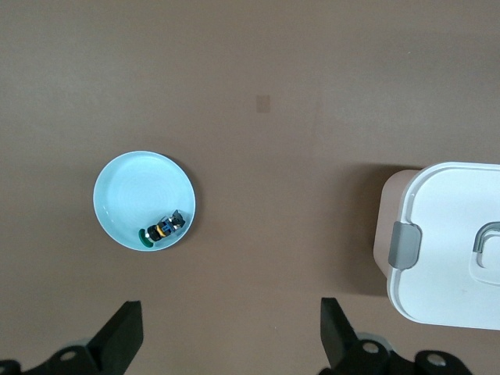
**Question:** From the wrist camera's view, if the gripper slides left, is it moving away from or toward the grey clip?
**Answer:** away from

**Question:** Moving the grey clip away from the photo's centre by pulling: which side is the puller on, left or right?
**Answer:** right

